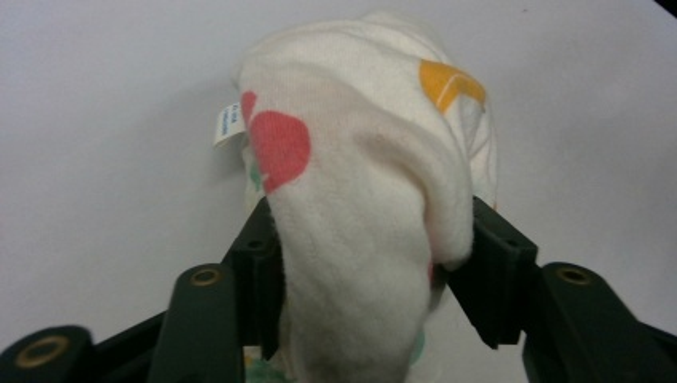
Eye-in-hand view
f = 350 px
Depth to the small white tag at column 230, row 122, please.
Options: 7.5 centimeters | 14.1 centimeters
14.1 centimeters

For this image, determine the depth of the spot at column 79, row 315.
Options: 7.1 centimeters | 12.4 centimeters | 2.3 centimeters | 4.1 centimeters
12.4 centimeters

dist the small white tag at column 230, row 122 to the spot at column 304, row 43?
Options: 4.2 centimeters | 6.6 centimeters
6.6 centimeters

